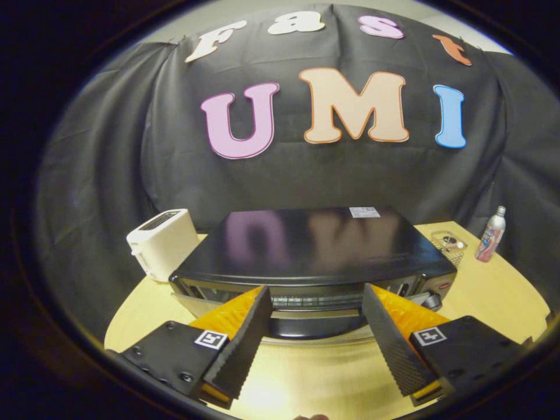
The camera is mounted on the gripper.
Q1. Can you see whether the spot at pixel (269, 277) or the spot at pixel (429, 155) is farther from the camera?
A1. The spot at pixel (429, 155)

Q2. At which pixel can you see a white pop-up toaster, and how far away, in inches?
A2. (163, 242), 17.4 inches

Q3. Estimate the camera's range to the spot at pixel (218, 222). I need it in inches.
A3. 29.9 inches

Q4. Give the pixel coordinates of a glossy black toaster oven.
A4. (311, 247)

